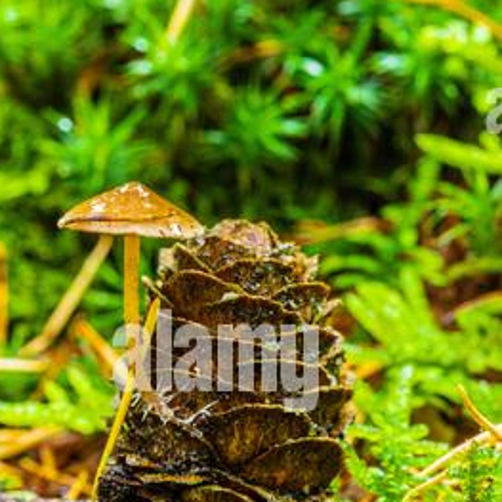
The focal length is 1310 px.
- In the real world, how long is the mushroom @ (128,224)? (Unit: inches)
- around 1.2 in
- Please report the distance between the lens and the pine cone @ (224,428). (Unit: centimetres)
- around 12.7 cm
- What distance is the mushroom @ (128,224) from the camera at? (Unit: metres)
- around 0.122 m
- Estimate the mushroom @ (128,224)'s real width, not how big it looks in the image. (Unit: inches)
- around 0.5 in
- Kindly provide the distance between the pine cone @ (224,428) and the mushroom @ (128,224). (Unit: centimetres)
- around 2.2 cm
